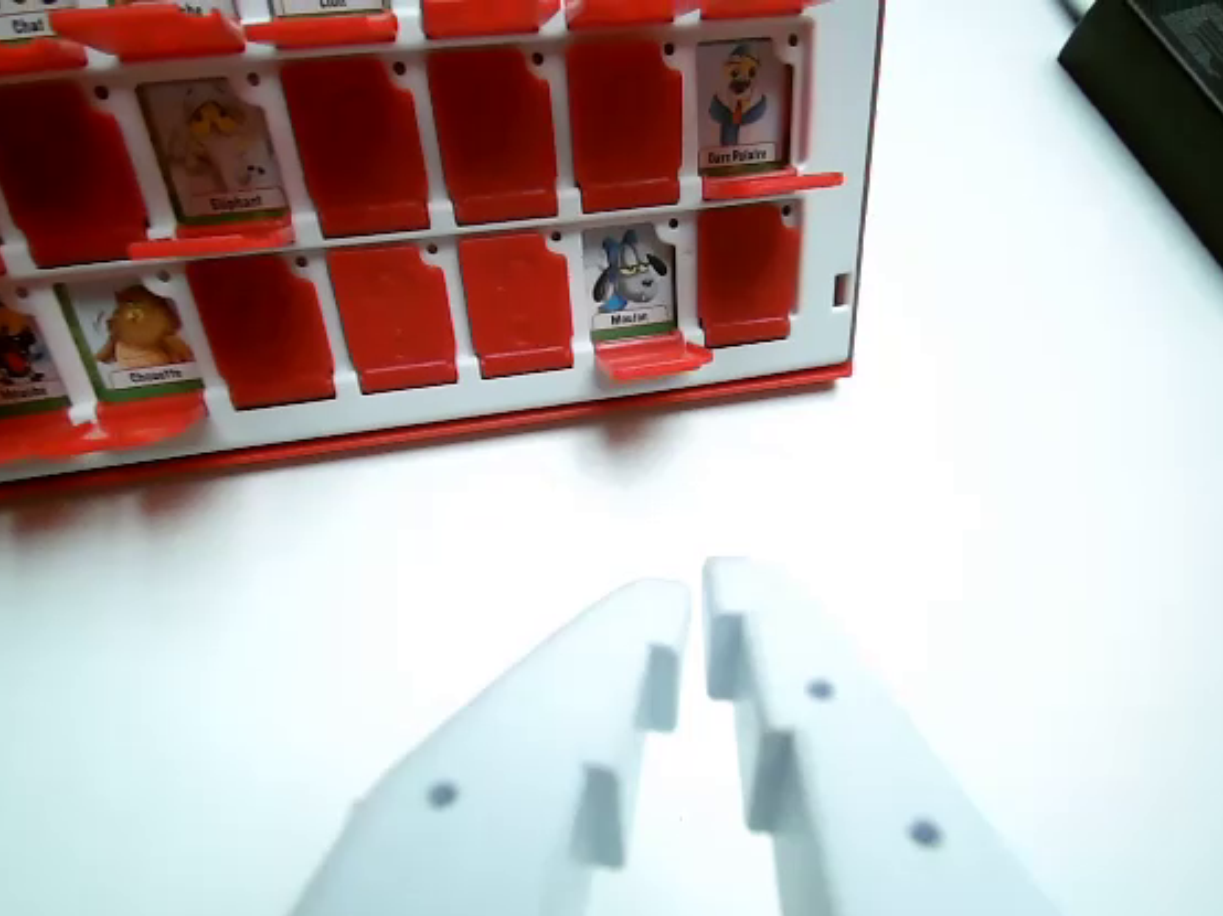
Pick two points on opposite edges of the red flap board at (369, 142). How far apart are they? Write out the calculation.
Actual size ~ 2.7 cm
Edge pixels: (301, 155), (419, 134)
Size in pixels = sqrt((419 - 301)**2 + (155 - 134)**2) = 120 px
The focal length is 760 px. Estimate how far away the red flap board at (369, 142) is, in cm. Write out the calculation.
Distance = focal length * actual size / size in pixels = 760 * 2.7 / 120 = 17.1 cm
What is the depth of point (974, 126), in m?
0.276
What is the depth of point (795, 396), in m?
0.234
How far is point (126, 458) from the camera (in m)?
0.199
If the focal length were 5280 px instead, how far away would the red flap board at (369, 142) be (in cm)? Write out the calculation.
Distance = focal length * actual size / size in pixels = 5280 * 2.7 / 120 = 118.8 cm
